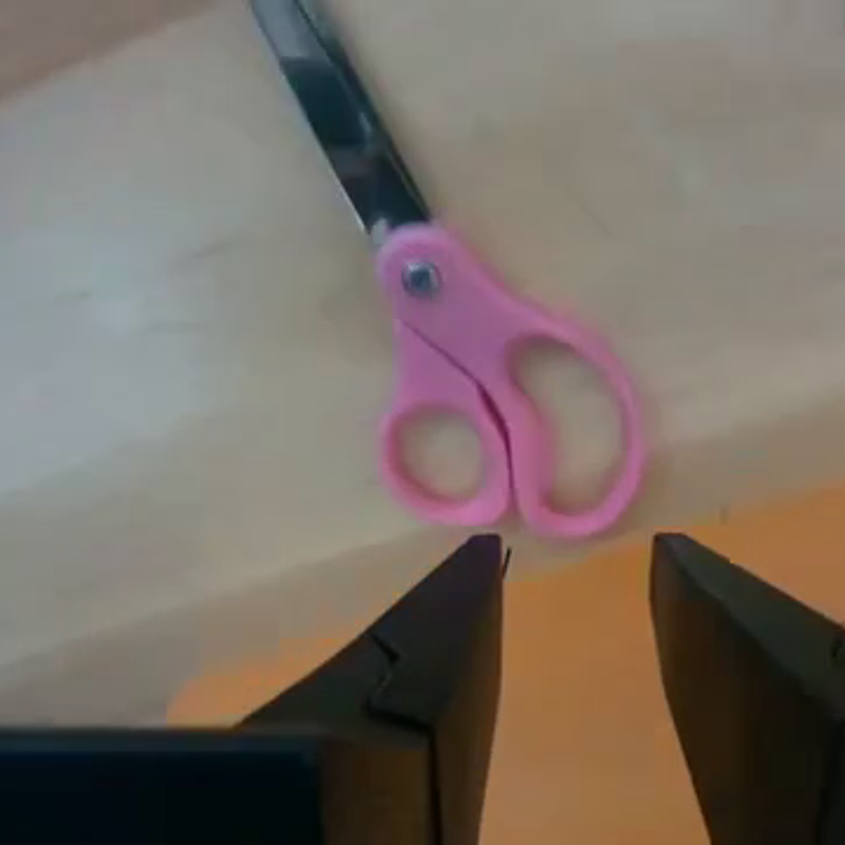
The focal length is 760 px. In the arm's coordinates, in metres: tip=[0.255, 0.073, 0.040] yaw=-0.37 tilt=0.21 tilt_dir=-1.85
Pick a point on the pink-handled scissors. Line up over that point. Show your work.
Pink-handled scissors: pixel (465, 325)
Spot straight below the gripper: (555, 381)
Gap right in the image ≈ -0.017 m
Gap up in the image ≈ 0.014 m
Image right, in the arm's axes = (cos(yaw), sin(yaw)) = (cos(-0.37), sin(-0.37)) = (0.932, -0.362)
Image up, in the arm's axes = (-sin(yaw), cos(yaw)) = (0.362, 0.932)
Move = gap right × image right + gap up × image up = -0.017 × (0.932, -0.362) + 0.014 × (0.362, 0.932) = (-0.011, 0.019) m
Goal = tip + move = (0.255, 0.073) + (-0.011, 0.019) = (0.244, 0.092) m
Length of the move = √((-0.011)² + 0.019²) = 0.022 m
Lined up before moving (within 0.02 m)? 0.022 ≥ 0.02, so no
